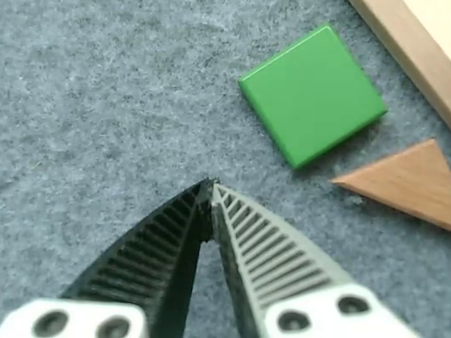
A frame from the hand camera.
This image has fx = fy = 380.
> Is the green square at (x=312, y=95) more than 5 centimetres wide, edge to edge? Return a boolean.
false
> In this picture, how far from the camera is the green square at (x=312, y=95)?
122 millimetres
